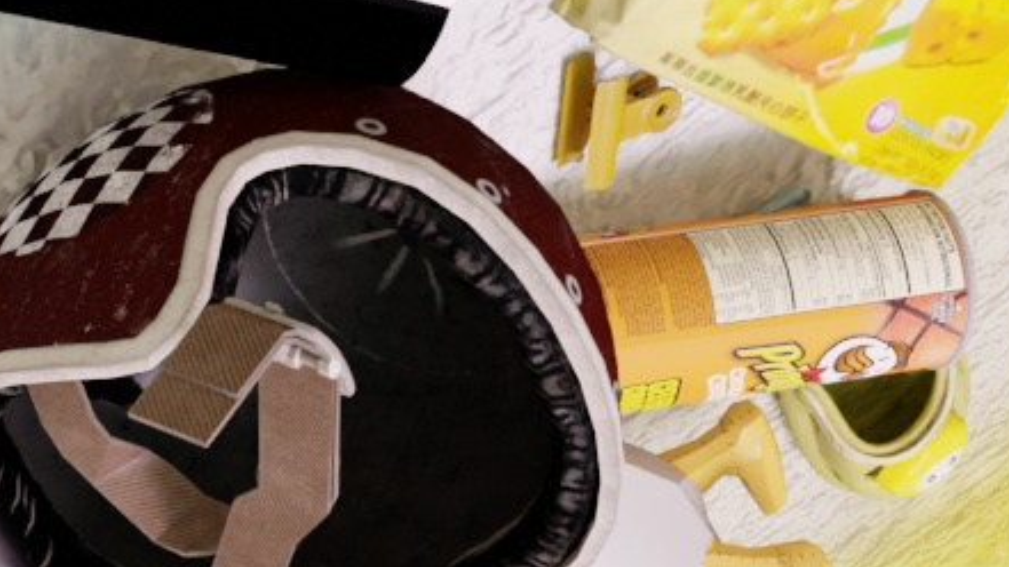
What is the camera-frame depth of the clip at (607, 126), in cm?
82.4
